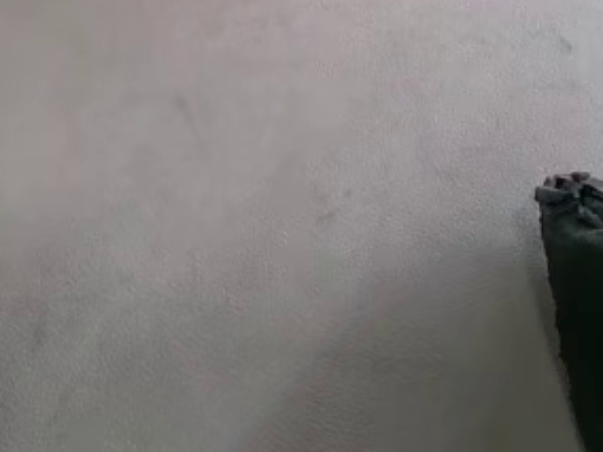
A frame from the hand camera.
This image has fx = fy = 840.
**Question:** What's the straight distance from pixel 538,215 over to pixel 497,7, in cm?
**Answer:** Roughly 3.7 cm in a straight line.

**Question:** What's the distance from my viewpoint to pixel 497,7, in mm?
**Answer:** The camera is 131 mm from pixel 497,7.

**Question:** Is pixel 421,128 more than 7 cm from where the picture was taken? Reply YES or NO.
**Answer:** YES.

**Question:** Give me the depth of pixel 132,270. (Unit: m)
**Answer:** Looks like 0.103 m.

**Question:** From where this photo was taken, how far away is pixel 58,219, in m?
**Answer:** Approximately 0.107 m.

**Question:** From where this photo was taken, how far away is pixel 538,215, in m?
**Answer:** Close to 0.111 m.

